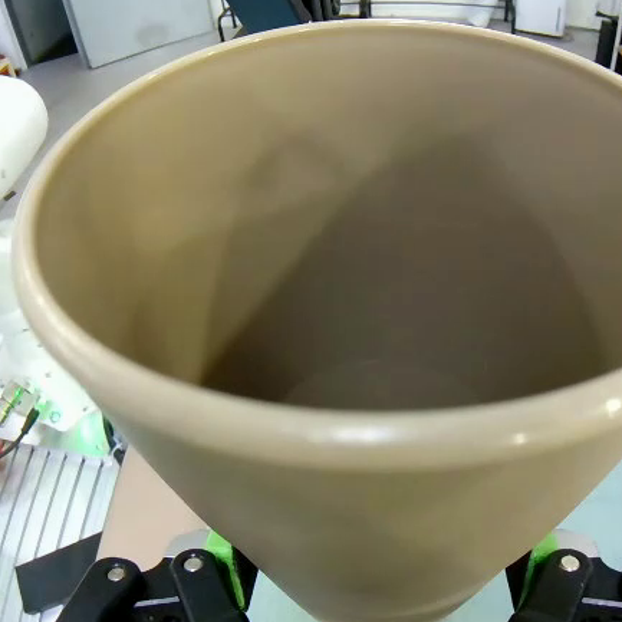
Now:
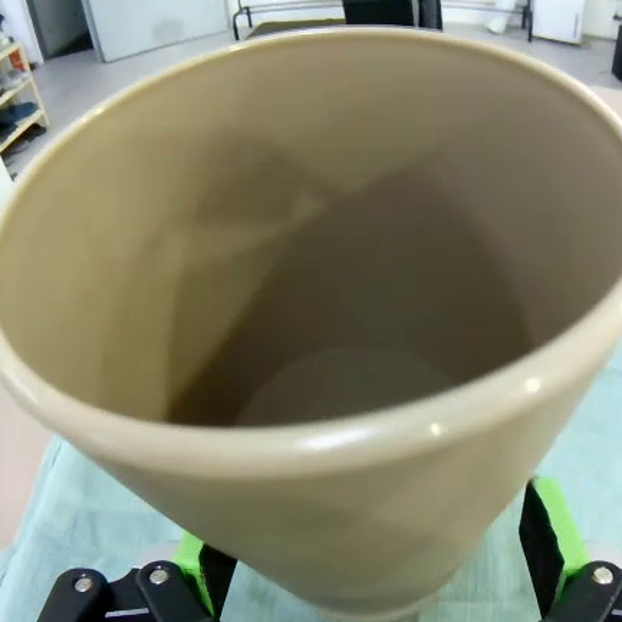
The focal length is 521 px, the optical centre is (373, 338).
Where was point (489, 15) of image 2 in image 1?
[471, 9]
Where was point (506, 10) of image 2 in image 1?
[489, 5]
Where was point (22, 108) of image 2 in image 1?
hidden
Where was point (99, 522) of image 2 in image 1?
[285, 616]
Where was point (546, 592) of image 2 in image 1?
on the gripper
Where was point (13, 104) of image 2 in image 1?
hidden
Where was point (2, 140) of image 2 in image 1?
out of view
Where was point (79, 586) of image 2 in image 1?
on the gripper
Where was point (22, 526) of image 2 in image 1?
out of view
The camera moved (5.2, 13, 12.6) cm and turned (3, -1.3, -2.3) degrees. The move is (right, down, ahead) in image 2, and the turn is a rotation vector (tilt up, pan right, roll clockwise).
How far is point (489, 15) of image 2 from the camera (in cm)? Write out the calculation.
Match in image 1: (471, 9)
Lens distortion: too large to triangulate
Depth ≈ 292.5 cm
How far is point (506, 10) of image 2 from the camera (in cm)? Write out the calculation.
Match in image 1: (489, 5)
Lens distortion: too large to triangulate
Depth ≈ 286.6 cm
